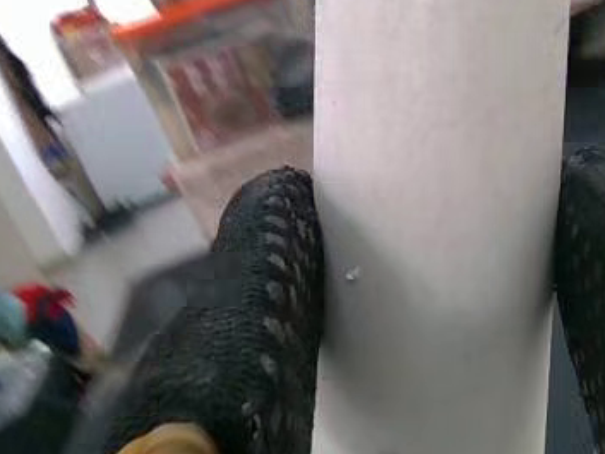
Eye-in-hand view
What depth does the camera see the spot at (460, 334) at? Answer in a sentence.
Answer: Relative to the camera, the spot at (460, 334) sits at a depth of 85 mm.
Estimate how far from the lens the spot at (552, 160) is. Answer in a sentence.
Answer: Along the camera's viewing axis, the spot at (552, 160) is 83 mm out.
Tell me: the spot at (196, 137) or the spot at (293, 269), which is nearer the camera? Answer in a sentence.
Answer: Of the spot at (293, 269) and the spot at (196, 137), the one nearer the lens is the spot at (293, 269).
